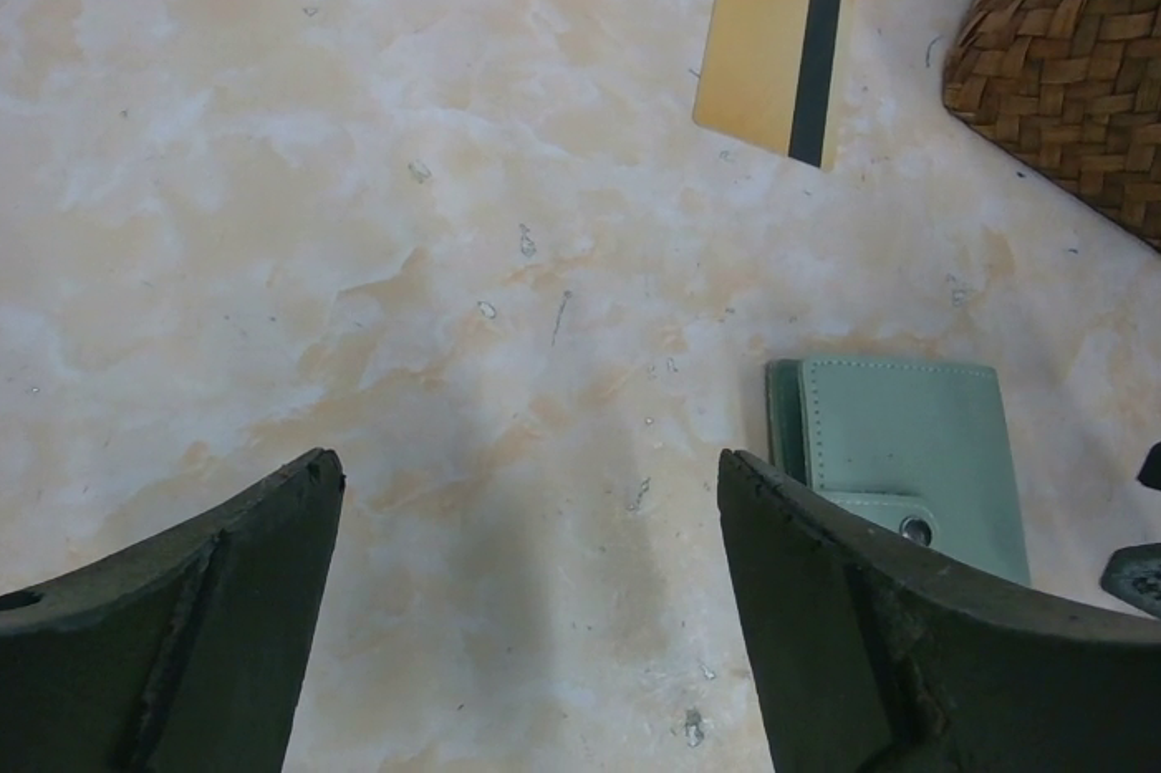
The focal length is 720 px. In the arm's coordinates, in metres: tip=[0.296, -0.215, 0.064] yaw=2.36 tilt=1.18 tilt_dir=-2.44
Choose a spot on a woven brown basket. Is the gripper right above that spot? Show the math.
Woven brown basket: pixel (1083, 57)
Spot straight below the gripper: (489, 499)
Error right in the picture ~ 0.183 m
Error up in the picture ~ 0.139 m
Picture right, in the arm's axes = (cos(yaw), sin(yaw)) = (cos(2.36), sin(2.36)) = (-0.710, 0.704)
Picture up, in the arm's axes = (-sin(yaw), cos(yaw)) = (-0.704, -0.710)
Move = error right * picture right + error up * picture up = 0.183 * (-0.710, 0.704) + 0.139 * (-0.704, -0.710) = (-0.228, 0.030) m
Goal = tip + move = (0.296, -0.215) + (-0.228, 0.030) = (0.068, -0.185) m
Length of the move = sqrt((-0.228)**2 + 0.030**2) = 0.230 m
Lined up (within 0.02 m)? 0.230 >= 0.02, so no
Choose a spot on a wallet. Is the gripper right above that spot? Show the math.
Wallet: pixel (888, 426)
Spot straight below the gripper: (489, 499)
Error right in the picture ~ 0.114 m
Error up in the picture ~ 0.021 m
Picture right, in the arm's axes = (cos(yaw), sin(yaw)) = (cos(2.36), sin(2.36)) = (-0.710, 0.704)
Picture up, in the arm's axes = (-sin(yaw), cos(yaw)) = (-0.704, -0.710)
Move = error right * picture right + error up * picture up = 0.114 * (-0.710, 0.704) + 0.021 * (-0.704, -0.710) = (-0.096, 0.065) m
Goal = tip + move = (0.296, -0.215) + (-0.096, 0.065) = (0.200, -0.150) m
Length of the move = sqrt((-0.096)**2 + 0.065**2) = 0.116 m
Lined up (within 0.02 m)? 0.116 >= 0.02, so no
